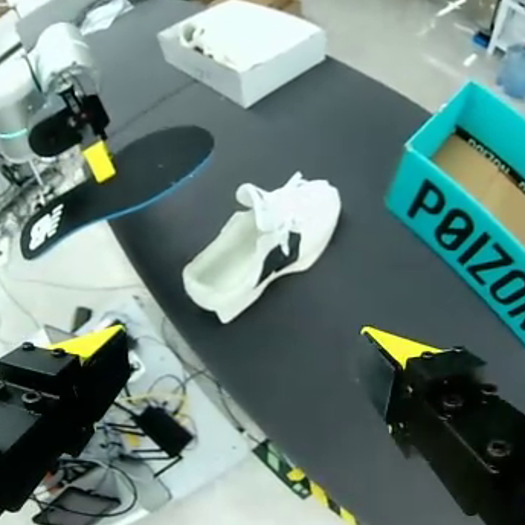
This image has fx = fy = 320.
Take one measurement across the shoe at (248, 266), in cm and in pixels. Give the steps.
Actual span ≈ 25.0 cm
Endpoints: (217, 314), (307, 180)
Apparent span = √((307 − 217)² + (314 − 180)²) = 161 px
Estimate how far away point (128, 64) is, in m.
0.927
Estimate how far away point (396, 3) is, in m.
2.450
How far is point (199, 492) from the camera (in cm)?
89.4
